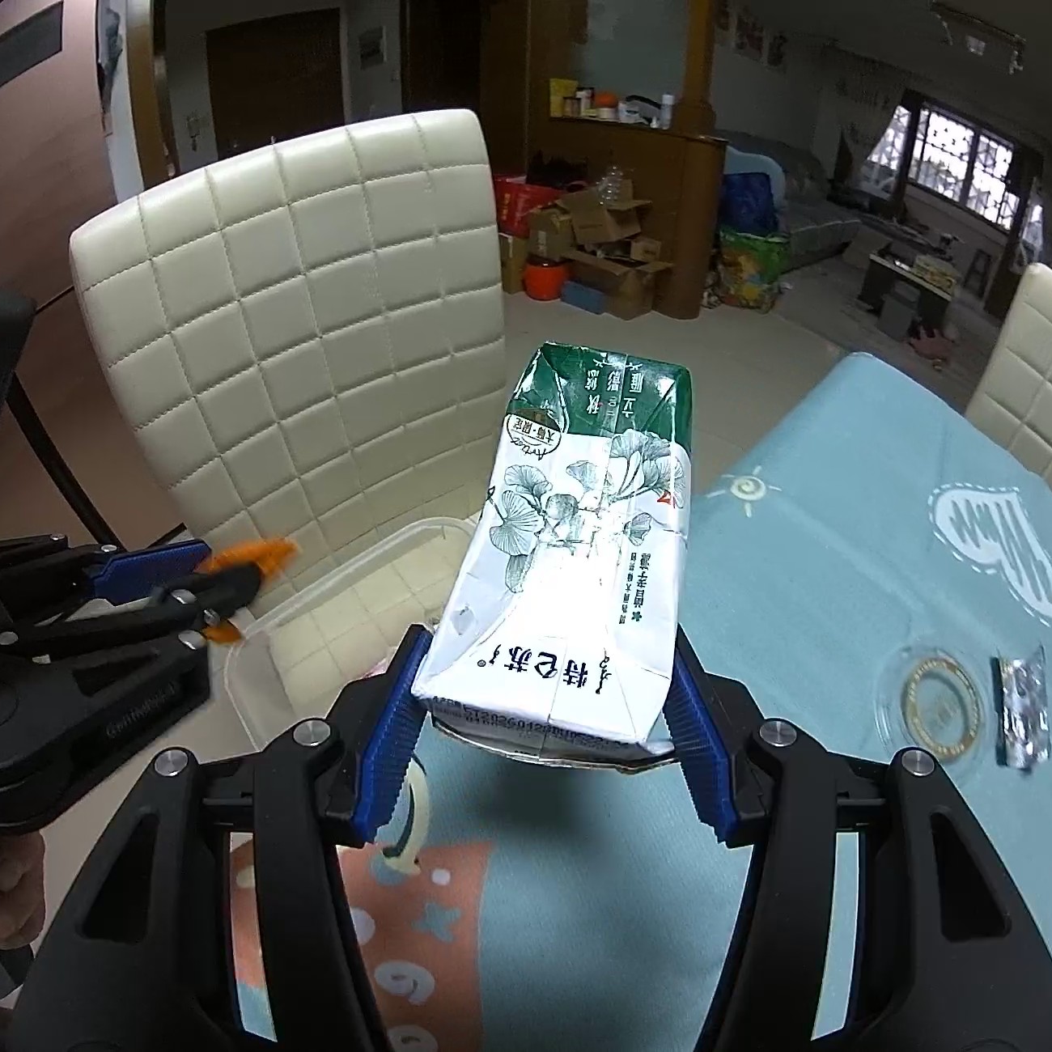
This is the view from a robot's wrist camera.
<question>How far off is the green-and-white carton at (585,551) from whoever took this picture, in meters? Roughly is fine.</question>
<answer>about 0.11 meters</answer>
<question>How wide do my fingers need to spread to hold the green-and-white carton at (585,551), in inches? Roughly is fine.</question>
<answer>about 2 inches</answer>
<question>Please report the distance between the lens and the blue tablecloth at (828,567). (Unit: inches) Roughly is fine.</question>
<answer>about 10 inches</answer>
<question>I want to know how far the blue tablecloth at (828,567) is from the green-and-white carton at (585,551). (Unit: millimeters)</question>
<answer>about 210 millimeters</answer>
